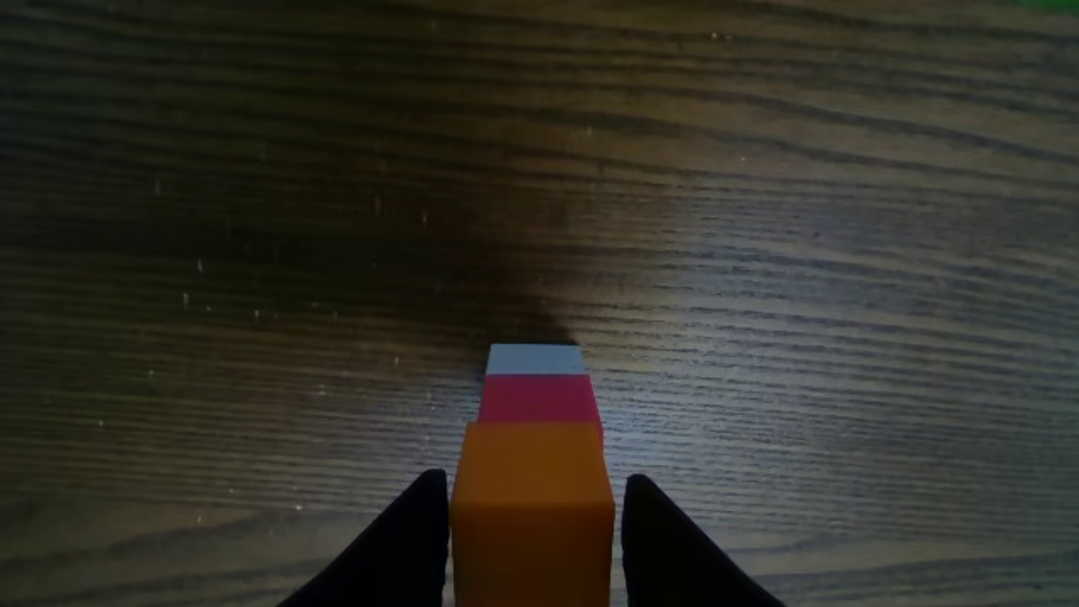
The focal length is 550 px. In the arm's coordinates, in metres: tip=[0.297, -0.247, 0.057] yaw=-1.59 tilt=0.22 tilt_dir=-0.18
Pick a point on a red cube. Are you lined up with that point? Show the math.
Red cube: pixel (540, 400)
Going straight down, the gripper lands at: (530, 506)
Offset right in the image: about 0.002 m
Offset up in the image: about 0.009 m
Image right, in the arm's axes = (cos(yaw), sin(yaw)) = (cos(-1.59), sin(-1.59)) = (-0.019, -1.000)
Image up, in the arm's axes = (-sin(yaw), cos(yaw)) = (1.000, -0.019)
Move = offset right * image right + offset up * image up = 0.002 * (-0.019, -1.000) + 0.009 * (1.000, -0.019) = (0.009, -0.002) m
Goal = tip + move = (0.297, -0.247) + (0.009, -0.002) = (0.306, -0.249) m
Distance to move = sqrt(0.009^2 + (-0.002)^2) = 0.009 m
Lined up (within 0.02 m)? 0.009 < 0.02, so yes
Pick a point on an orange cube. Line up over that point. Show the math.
Orange cube: pixel (531, 531)
Going straight down, the gripper lands at: (530, 506)
Offset right in the image: about 0.000 m
Offset up in the image: about 0.002 m
Image right, in the arm's axes = (cos(yaw), sin(yaw)) = (cos(-1.59), sin(-1.59)) = (-0.019, -1.000)
Image up, in the arm's axes = (-sin(yaw), cos(yaw)) = (1.000, -0.019)
Move = offset right * image right + offset up * image up = 0.000 * (-0.019, -1.000) + 0.002 * (1.000, -0.019) = (0.002, 0.000) m
Goal = tip + move = (0.297, -0.247) + (0.002, 0.000) = (0.299, -0.247) m
Distance to move = sqrt(0.002^2 + 0.000^2) = 0.002 m
Lined up before moving (within 0.02 m)? 0.002 < 0.02, so yes
